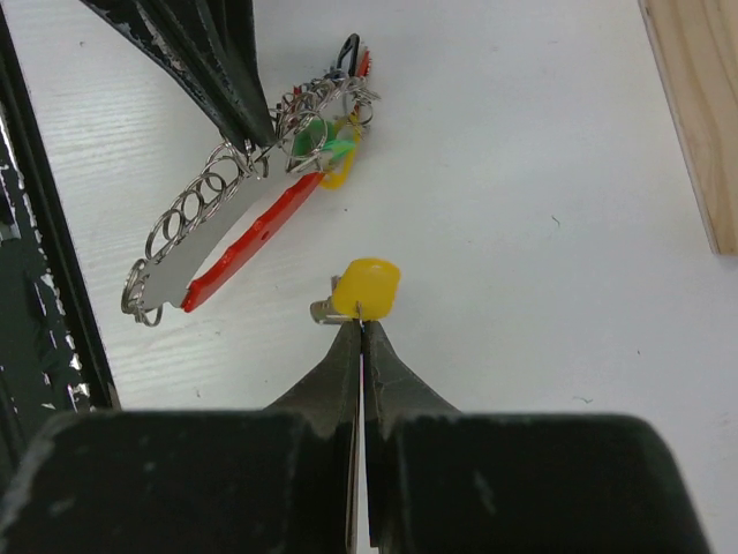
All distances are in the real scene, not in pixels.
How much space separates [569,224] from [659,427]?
184 mm

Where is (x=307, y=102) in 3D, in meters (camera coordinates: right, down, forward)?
(-0.025, -0.072, 0.183)

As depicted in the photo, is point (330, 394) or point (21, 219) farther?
point (21, 219)

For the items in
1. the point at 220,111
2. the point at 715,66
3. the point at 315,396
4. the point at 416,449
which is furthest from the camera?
the point at 715,66

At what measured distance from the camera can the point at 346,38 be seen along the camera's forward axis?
0.901 ft

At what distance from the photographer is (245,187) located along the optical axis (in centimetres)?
18.2

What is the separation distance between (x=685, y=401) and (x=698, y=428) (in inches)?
1.13

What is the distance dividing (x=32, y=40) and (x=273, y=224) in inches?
6.34

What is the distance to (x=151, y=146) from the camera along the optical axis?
0.26 metres

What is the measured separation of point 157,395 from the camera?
0.882 feet

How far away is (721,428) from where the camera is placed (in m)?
0.37

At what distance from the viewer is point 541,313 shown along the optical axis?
1.056ft

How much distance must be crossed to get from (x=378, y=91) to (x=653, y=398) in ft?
1.02

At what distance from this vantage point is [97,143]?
0.818 feet

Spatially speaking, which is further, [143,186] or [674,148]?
[674,148]

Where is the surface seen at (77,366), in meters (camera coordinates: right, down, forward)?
(-0.167, 0.050, 0.256)

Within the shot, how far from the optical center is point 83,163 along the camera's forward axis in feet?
0.82
